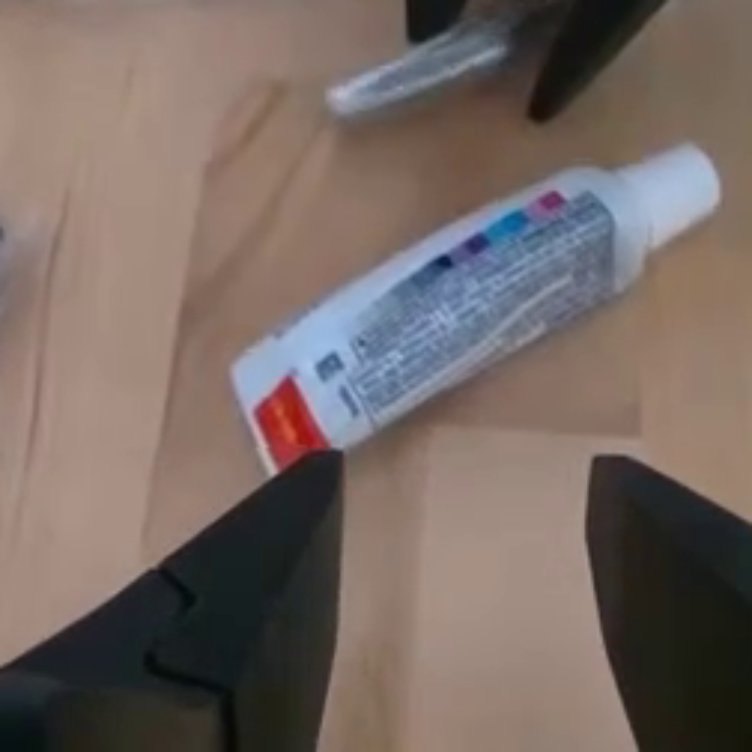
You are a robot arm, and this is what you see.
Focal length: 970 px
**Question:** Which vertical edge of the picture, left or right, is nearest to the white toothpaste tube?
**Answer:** right

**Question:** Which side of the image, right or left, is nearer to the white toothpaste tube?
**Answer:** right

